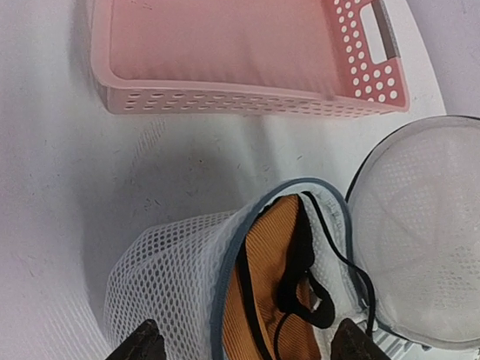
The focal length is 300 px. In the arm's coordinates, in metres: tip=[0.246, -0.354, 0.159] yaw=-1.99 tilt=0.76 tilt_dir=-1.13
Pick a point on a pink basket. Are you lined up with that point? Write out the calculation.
Pink basket: pixel (265, 47)
Spot straight below the gripper: (150, 267)
Offset right in the image ≈ 0.104 m
Offset up in the image ≈ 0.215 m
Image right, in the arm's axes = (cos(yaw), sin(yaw)) = (cos(-1.99), sin(-1.99)) = (-0.407, -0.913)
Image up, in the arm's axes = (-sin(yaw), cos(yaw)) = (0.913, -0.407)
Move = offset right · image right + offset up · image up = 0.104 · (-0.407, -0.913) + 0.215 · (0.913, -0.407) = (0.154, -0.182) m
Goal = tip + move = (0.246, -0.354) + (0.154, -0.182) = (0.400, -0.536) m
Length of the move = √(0.154² + (-0.182)²) = 0.238 m
Lined up (within 0.02 m)? 0.238 ≥ 0.02, so no
